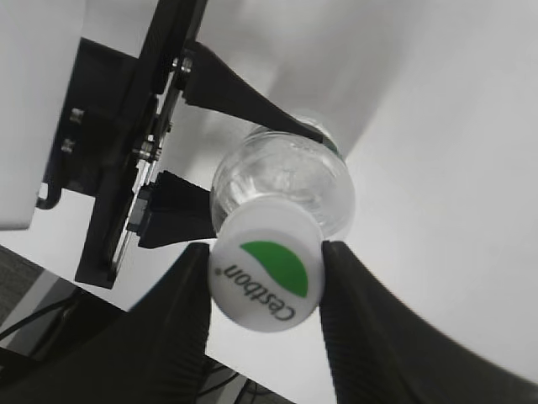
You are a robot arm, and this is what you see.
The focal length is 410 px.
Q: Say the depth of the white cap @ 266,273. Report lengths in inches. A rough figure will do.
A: 4 in
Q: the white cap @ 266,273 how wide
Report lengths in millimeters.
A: 30 mm
